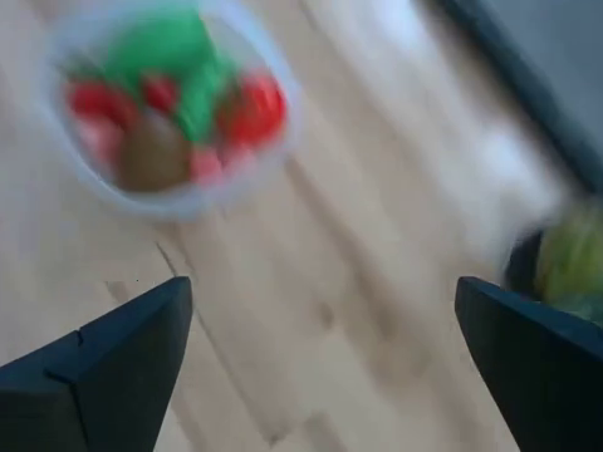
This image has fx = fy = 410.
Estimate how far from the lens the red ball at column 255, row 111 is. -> 29.2cm
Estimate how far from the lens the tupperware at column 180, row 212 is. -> 31.0cm
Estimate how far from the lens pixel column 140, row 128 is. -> 27.3cm
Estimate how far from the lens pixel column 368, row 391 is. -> 30.2cm
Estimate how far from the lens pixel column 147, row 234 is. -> 30.1cm
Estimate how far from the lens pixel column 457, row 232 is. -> 35.3cm
